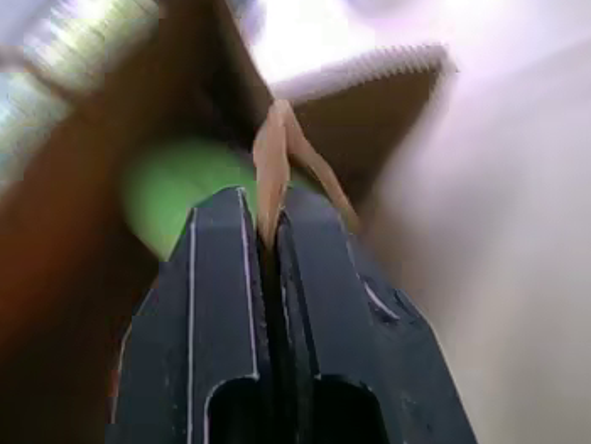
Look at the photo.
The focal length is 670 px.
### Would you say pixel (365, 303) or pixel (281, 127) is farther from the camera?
Pixel (281, 127).

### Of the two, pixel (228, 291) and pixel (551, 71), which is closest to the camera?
Pixel (228, 291).

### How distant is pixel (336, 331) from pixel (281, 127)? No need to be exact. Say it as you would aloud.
Four centimetres.

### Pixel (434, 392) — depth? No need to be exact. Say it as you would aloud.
Six centimetres.

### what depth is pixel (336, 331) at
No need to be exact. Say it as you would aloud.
Seven centimetres.

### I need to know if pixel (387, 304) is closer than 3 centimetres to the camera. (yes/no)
No.

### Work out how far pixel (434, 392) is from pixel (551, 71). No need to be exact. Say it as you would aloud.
Twenty-seven centimetres.

